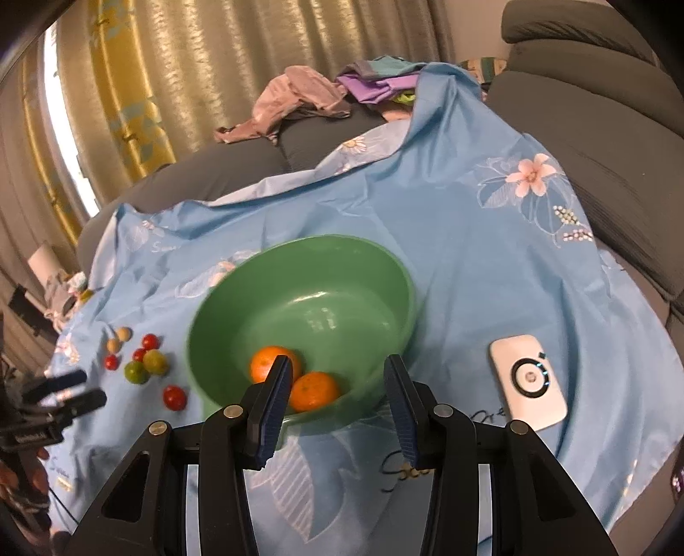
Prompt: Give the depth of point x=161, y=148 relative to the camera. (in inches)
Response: 31.3 in

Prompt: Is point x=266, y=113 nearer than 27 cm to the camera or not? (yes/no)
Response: No

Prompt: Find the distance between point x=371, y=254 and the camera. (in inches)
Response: 10.1 in

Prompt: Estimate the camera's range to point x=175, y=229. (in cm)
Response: 54.8 cm

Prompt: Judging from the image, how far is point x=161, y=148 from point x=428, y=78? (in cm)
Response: 103.4 cm

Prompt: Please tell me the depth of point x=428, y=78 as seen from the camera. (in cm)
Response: 44.1 cm

